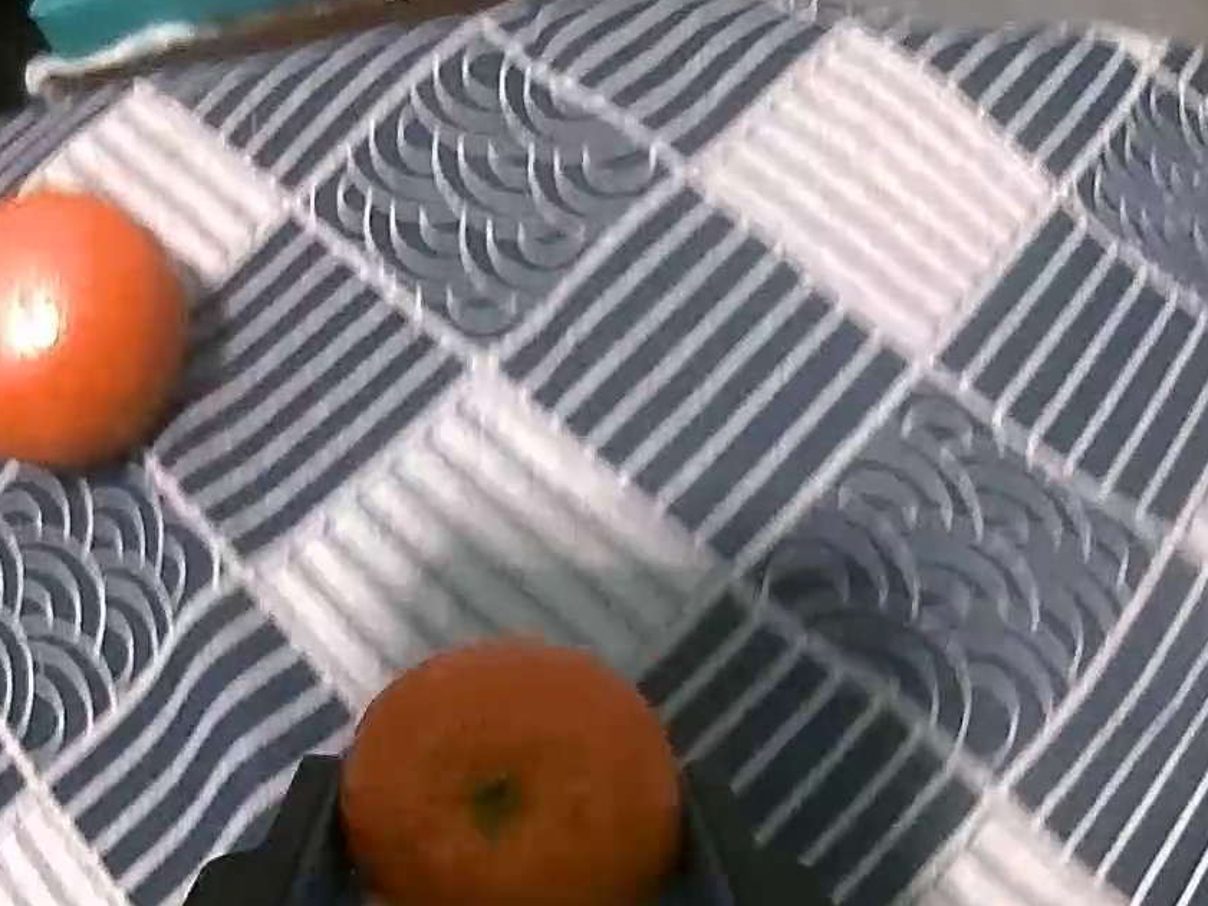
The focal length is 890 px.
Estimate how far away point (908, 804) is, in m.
0.155
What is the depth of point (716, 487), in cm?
18.8
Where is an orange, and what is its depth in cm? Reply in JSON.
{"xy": [509, 797], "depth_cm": 9.6}
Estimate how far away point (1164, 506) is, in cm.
16.1
